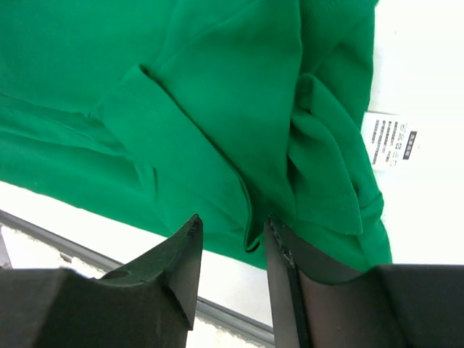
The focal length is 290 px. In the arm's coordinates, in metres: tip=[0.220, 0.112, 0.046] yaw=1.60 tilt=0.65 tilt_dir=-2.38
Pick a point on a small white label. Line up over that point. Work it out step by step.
Small white label: pixel (390, 135)
Going straight down, the gripper lands at: (266, 186)
Offset right in the picture ≈ 0.068 m
Offset up in the picture ≈ 0.038 m
Picture right, in the arm's axes = (cos(yaw), sin(yaw)) = (cos(1.60), sin(1.60)) = (-0.029, 1.000)
Picture up, in the arm's axes = (-sin(yaw), cos(yaw)) = (-1.000, -0.029)
Move = offset right × picture right + offset up × picture up = 0.068 × (-0.029, 1.000) + 0.038 × (-1.000, -0.029) = (-0.040, 0.067) m
Target = tip + move = (0.220, 0.112) + (-0.040, 0.067) = (0.180, 0.179) m
Distance to move = √((-0.040)² + 0.067²) = 0.078 m
Already lined up (within 0.02 m)? 0.078 ≥ 0.02, so no
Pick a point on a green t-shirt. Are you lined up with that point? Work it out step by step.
Green t-shirt: pixel (152, 112)
Going straight down, the gripper lands at: (266, 186)
Offset right in the picture ≈ -0.083 m
Offset up in the picture ≈ 0.045 m
Picture right, in the arm's axes = (cos(yaw), sin(yaw)) = (cos(1.60), sin(1.60)) = (-0.029, 1.000)
Picture up, in the arm's axes = (-sin(yaw), cos(yaw)) = (-1.000, -0.029)
Move = offset right × picture right + offset up × picture up = -0.083 × (-0.029, 1.000) + 0.045 × (-1.000, -0.029) = (-0.043, -0.084) m
Target = tip + move = (0.220, 0.112) + (-0.043, -0.084) = (0.177, 0.028) m
Distance to move = √((-0.043)² + (-0.084)²) = 0.094 m
Lined up (within 0.02 m)? 0.094 ≥ 0.02, so no
